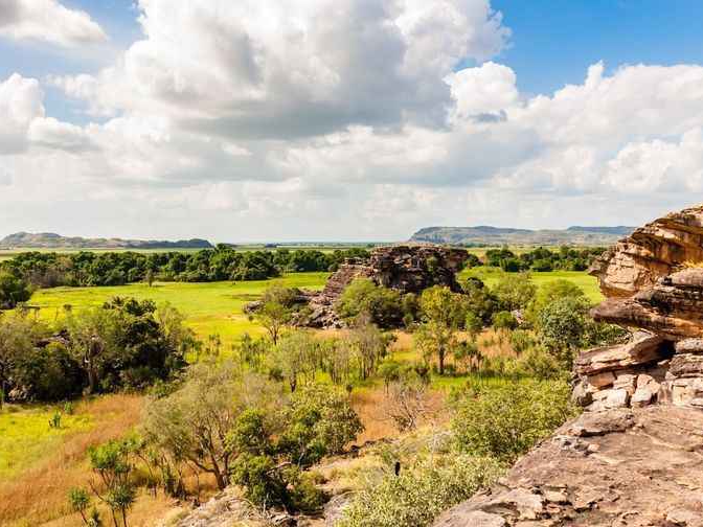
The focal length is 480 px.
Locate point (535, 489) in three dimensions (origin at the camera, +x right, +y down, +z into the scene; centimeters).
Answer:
(514, 637, 1368)

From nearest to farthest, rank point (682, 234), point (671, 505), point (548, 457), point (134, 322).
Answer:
point (671, 505) → point (548, 457) → point (682, 234) → point (134, 322)

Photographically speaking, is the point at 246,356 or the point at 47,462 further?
the point at 246,356

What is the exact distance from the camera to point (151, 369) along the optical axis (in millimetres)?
63458

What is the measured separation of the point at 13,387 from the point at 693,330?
67757 millimetres

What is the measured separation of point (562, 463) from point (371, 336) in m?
51.9

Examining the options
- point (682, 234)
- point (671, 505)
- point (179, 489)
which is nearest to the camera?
point (671, 505)

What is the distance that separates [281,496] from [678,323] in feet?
73.6

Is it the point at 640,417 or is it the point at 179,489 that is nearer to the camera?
the point at 640,417

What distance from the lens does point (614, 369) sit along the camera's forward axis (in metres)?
23.7

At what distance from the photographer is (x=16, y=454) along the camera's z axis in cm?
3993

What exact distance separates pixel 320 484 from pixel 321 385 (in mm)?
10281

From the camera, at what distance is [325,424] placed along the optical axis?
119 feet

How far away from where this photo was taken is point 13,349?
55.7m

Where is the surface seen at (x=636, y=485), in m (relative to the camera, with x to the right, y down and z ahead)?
(7.90, 6.18, 13.64)

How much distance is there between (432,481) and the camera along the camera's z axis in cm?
1914

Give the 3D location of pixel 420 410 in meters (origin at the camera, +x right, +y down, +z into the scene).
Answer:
(6.55, 14.18, 46.45)

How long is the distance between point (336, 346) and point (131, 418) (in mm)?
28454

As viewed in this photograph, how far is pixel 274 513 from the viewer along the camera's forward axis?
90.0 feet

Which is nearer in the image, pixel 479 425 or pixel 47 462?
pixel 479 425

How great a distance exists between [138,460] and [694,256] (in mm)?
41493

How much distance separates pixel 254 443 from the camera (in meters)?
30.6

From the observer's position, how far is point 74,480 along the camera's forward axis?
35612mm
